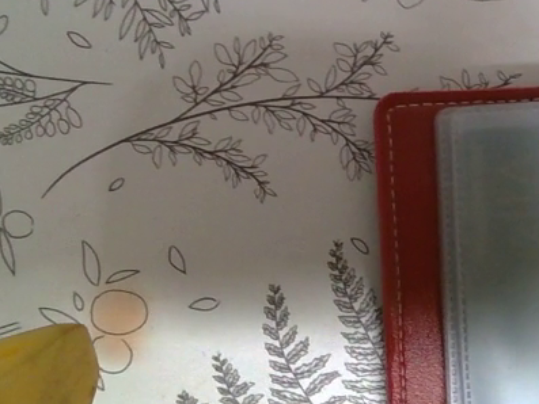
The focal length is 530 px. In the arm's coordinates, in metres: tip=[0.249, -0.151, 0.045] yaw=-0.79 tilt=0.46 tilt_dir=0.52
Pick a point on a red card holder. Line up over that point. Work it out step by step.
Red card holder: pixel (405, 286)
Spot straight below the gripper: (338, 293)
Error right in the image ≈ 0.016 m
Error up in the image ≈ 0.001 m
Image right, in the arm's axes = (cos(yaw), sin(yaw)) = (cos(-0.79), sin(-0.79)) = (0.704, -0.710)
Image up, in the arm's axes = (-sin(yaw), cos(yaw)) = (0.710, 0.704)
Move = error right * image right + error up * image up = 0.016 * (0.704, -0.710) + 0.001 * (0.710, 0.704) = (0.012, -0.011) m
New position = tip + move = (0.249, -0.151) + (0.012, -0.011) = (0.261, -0.162) m
Length of the move = sqrt(0.012^2 + (-0.011)^2) = 0.016 m
Lined up already (within 0.02 m)? 0.016 < 0.02, so yes
